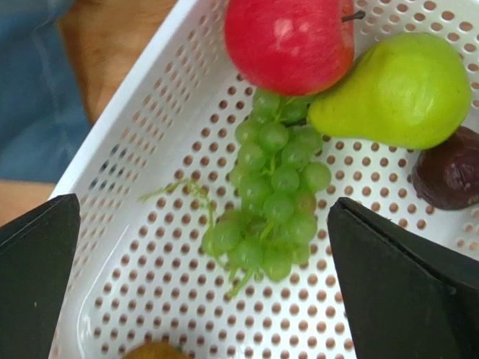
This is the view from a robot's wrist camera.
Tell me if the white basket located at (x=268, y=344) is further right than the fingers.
yes
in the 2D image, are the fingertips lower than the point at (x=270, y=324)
No.
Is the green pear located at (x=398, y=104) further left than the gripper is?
no
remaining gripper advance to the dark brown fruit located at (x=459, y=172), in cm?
Approx. 8 centimetres.
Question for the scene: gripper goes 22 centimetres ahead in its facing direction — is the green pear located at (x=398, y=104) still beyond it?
no
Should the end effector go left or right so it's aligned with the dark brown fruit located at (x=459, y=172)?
Confirmed: right.
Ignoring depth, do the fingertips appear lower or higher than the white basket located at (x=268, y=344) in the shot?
The fingertips are higher in the shot.
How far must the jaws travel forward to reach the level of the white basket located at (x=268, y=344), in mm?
I'd say 13 millimetres.
